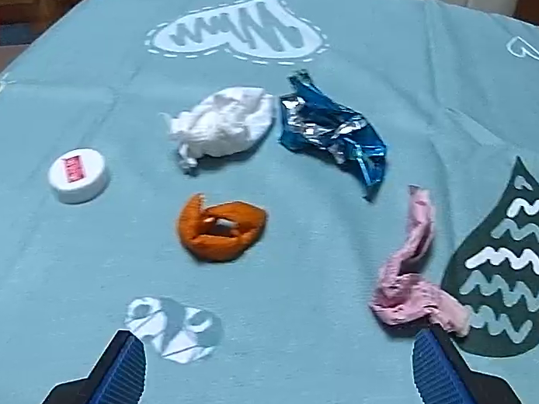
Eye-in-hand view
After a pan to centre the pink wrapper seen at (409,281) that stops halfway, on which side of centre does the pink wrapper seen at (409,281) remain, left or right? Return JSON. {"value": "right"}
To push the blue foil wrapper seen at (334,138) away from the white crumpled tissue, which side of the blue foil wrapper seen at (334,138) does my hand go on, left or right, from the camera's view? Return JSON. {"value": "left"}
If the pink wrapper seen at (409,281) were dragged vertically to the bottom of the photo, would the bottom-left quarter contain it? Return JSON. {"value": "no"}
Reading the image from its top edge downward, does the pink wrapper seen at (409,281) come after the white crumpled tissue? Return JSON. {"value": "yes"}
